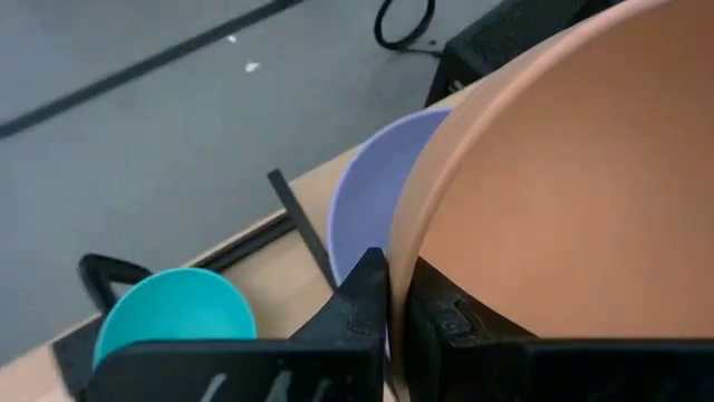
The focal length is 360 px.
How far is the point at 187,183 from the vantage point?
134.5 centimetres

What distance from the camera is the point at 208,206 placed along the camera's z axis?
1320 millimetres

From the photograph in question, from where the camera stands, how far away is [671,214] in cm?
13.2

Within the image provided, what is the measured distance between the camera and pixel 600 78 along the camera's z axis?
107 mm

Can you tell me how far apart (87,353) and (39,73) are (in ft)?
5.396

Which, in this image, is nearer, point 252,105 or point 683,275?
point 683,275

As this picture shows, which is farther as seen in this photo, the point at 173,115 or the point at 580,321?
the point at 173,115

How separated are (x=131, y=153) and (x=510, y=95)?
5.237ft

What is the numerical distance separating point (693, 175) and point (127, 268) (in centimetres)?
54.8

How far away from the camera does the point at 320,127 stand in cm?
141.8

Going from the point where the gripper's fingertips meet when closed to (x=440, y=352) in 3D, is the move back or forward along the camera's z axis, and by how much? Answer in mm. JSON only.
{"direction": "back", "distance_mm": 45}

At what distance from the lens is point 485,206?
12.1 cm

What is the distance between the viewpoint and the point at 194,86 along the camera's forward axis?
146.2cm

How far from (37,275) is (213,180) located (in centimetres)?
67.0

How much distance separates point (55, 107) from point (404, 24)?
57.10 inches

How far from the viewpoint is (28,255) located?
1257 mm

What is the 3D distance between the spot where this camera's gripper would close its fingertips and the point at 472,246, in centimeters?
3.2

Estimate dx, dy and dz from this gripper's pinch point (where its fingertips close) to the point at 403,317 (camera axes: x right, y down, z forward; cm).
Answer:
(0.0, 0.8, -2.3)

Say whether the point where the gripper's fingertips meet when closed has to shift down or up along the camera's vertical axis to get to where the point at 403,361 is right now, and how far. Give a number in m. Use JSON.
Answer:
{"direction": "down", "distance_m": 0.018}

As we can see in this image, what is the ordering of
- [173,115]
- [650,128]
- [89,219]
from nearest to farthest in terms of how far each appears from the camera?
[650,128], [89,219], [173,115]

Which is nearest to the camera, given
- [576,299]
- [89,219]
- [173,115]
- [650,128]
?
[650,128]

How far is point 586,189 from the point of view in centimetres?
13.1

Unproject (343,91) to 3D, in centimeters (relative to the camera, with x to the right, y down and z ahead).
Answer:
(-7.0, -46.1, 146.8)

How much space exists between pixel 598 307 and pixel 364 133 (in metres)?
1.315

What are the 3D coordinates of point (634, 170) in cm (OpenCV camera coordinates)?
(9.8, -1.2, 12.8)

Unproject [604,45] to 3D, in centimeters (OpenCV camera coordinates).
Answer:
(6.8, -4.4, 9.9)

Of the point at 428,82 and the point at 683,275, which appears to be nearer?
the point at 683,275
